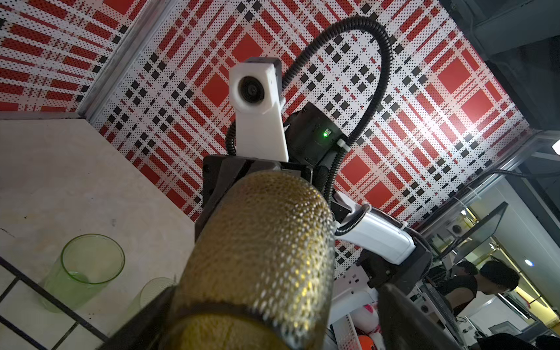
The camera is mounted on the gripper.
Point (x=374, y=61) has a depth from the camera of 0.640 m.
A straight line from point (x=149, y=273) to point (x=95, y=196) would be 0.215 m long.
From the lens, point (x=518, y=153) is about 0.657 m away.
